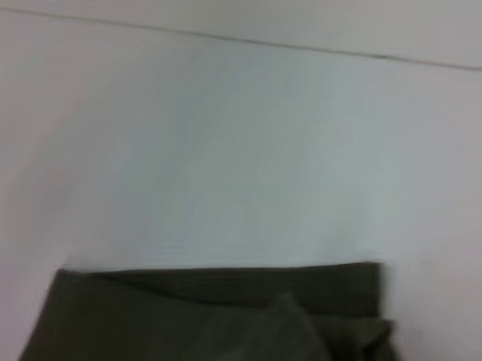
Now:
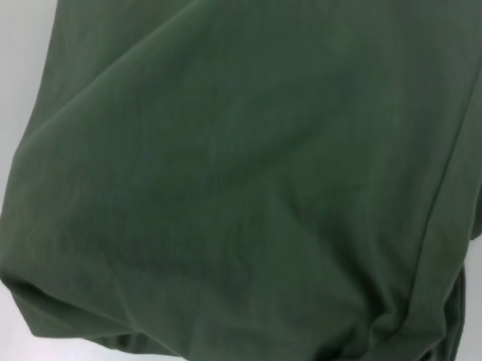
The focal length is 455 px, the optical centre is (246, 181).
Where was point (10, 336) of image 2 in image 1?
out of view
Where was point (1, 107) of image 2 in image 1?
out of view
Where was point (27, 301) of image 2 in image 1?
out of view
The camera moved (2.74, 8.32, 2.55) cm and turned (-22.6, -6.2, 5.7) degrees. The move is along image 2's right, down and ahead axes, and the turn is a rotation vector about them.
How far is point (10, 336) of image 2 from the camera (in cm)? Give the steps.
Same point in image 1: out of view, so can't triangulate
Depth by eye ≈ 32.6 cm
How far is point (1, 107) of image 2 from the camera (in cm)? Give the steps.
Same point in image 1: out of view, so can't triangulate
Depth by eye ≈ 34.1 cm
